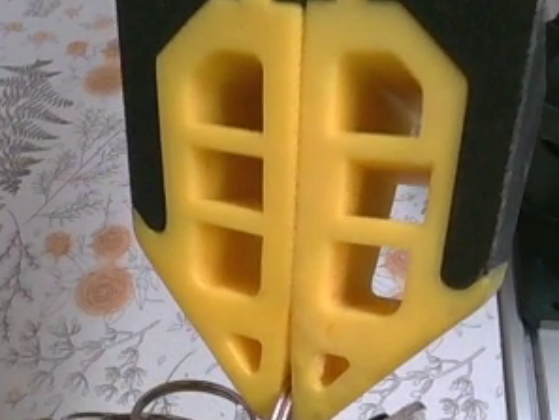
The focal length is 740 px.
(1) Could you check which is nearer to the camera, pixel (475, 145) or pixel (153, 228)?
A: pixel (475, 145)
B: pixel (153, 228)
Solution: A
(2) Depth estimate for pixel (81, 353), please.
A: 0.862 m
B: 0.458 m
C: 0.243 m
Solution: B
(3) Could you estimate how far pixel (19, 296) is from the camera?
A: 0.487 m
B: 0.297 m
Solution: A
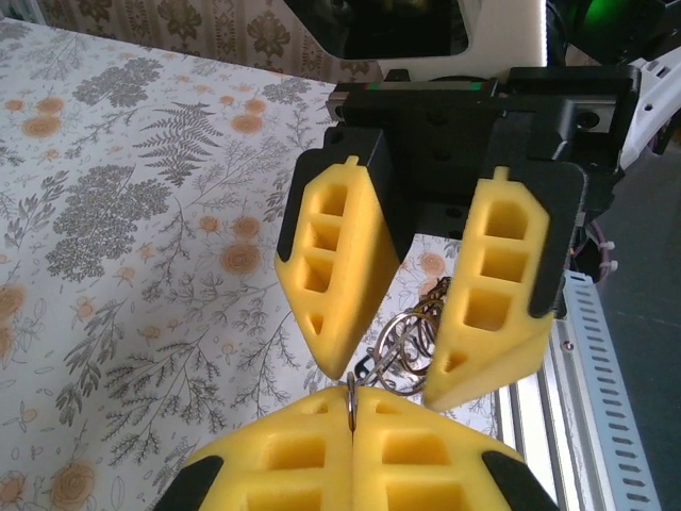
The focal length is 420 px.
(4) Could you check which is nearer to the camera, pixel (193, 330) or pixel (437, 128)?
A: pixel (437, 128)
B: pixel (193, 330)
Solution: A
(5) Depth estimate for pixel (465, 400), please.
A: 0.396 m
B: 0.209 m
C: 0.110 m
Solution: C
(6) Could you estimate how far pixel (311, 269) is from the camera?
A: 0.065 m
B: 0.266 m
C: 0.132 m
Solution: C
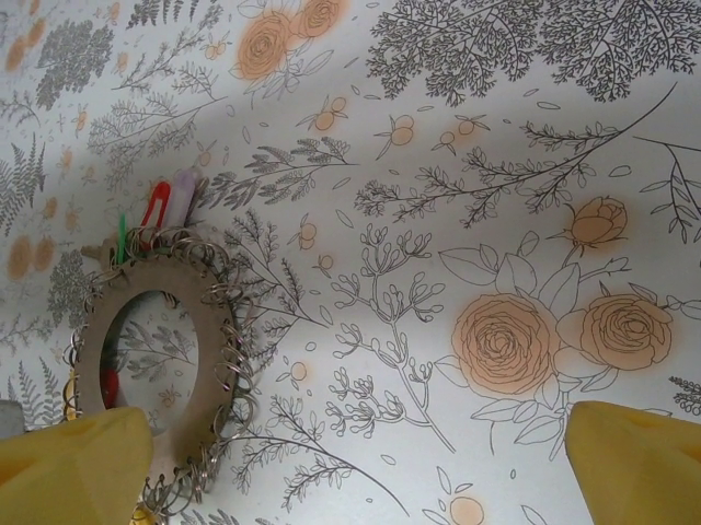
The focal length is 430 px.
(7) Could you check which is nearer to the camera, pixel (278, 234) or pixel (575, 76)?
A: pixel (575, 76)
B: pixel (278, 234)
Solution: A
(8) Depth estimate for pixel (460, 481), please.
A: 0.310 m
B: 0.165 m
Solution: B
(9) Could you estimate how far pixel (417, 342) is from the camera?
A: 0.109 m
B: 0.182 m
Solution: B
